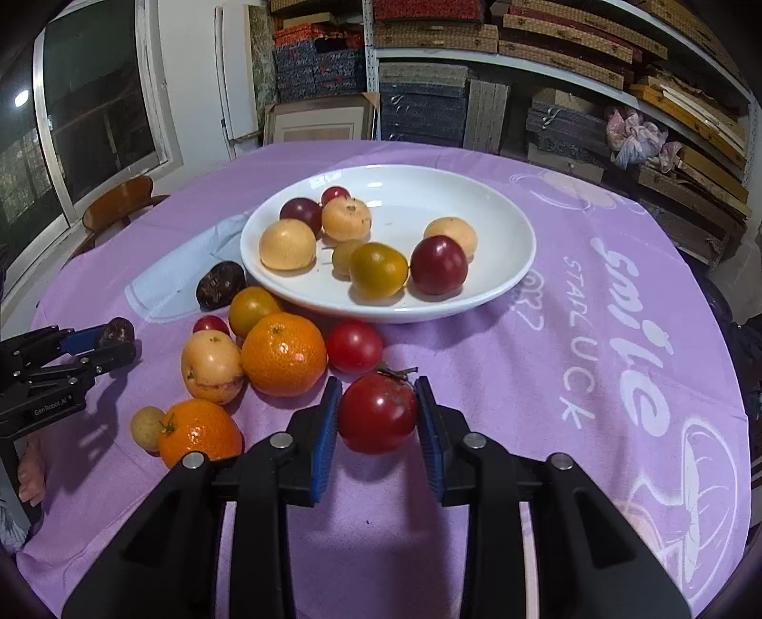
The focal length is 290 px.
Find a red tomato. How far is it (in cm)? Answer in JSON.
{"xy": [355, 345], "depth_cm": 15.9}
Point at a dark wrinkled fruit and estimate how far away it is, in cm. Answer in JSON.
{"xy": [220, 285], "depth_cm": 21.1}
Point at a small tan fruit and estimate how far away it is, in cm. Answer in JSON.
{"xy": [146, 426], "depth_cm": 12.3}
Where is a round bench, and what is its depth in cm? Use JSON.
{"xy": [596, 267], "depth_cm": 24.1}
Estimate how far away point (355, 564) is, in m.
0.098
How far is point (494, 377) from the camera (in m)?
0.166
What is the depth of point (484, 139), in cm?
106.0
